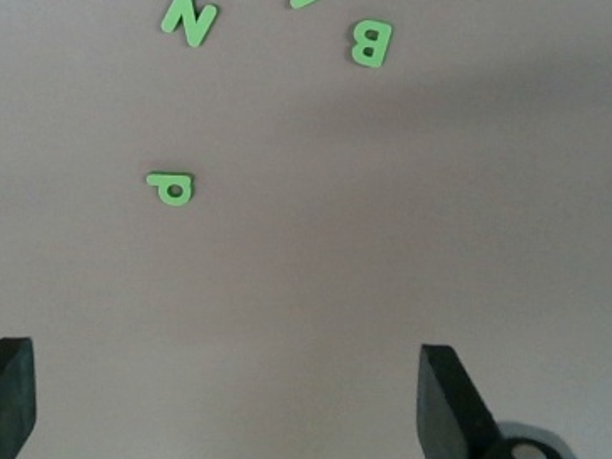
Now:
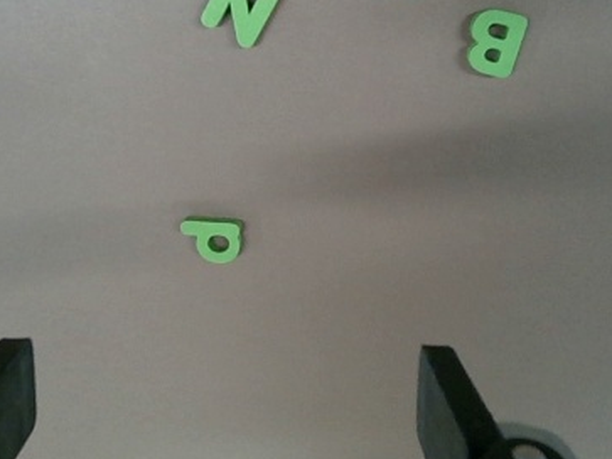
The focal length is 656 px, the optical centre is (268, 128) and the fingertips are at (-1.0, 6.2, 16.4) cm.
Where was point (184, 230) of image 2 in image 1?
[148, 182]
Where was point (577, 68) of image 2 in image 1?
[427, 60]
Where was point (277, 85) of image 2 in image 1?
[217, 73]
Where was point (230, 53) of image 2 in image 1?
[182, 50]
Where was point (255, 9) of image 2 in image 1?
[200, 19]
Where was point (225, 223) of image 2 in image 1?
[179, 175]
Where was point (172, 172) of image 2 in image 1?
[139, 139]
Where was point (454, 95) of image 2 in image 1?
[343, 80]
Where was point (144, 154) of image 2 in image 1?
[117, 125]
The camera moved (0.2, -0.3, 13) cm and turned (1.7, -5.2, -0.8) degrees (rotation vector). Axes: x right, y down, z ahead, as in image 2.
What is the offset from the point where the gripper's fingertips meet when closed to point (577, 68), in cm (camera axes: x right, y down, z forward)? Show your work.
Same point in image 1: (427, 60)
Lens distortion: small
With the camera's turn undone = (427, 60) rotated by (-1.7, 5.2, 0.8) degrees = (492, 81)
Shift in x = 492 - 577 = -85 px
Pixels from centre = 492 - 268 = 224 px
Depth = (focal length · move right - pixels from centre · move ahead) / shift = (656 · 0.2 - 224 · 13) / (-85) = (131.2 - 2912) / (-85) = -2780.8 / (-85) = 32.7 cm
Right of the camera = (x - centre x) · depth / focal length = (577 - 268) · 32.7 / 656 = 15.4 cm
Down from the camera = (y - centre y) · depth / focal length = (68 - 128) · 32.7 / 656 = -3.0 cm
From the fingertips = (right, down, depth) - fingertips = (15.4, -3.0, 32.7) - (-1.0, 6.2, 16.4) = (16.4, -9.2, 16.3) cm
Is that point where the fingertips would close? no
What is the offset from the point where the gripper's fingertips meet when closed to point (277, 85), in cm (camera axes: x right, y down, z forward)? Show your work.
Same point in image 1: (217, 73)
Lens distortion: small
With the camera's turn undone = (217, 73) rotated by (-1.7, 5.2, 0.8) degrees = (277, 92)
Shift in y = 92 - 85 = 7 px, too small to triangulate
Depth ≈ 33.8 cm
Right of the camera = (x - centre x) · depth / focal length = (277 - 268) · 33.8 / 656 = 0.5 cm
Down from the camera = (y - centre y) · depth / focal length = (85 - 128) · 33.8 / 656 = -2.2 cm
From the fingertips = (right, down, depth) - fingertips = (0.5, -2.2, 33.8) - (-1.0, 6.2, 16.4) = (1.5, -8.4, 17.4) cm
Is that point where the fingertips would close? no
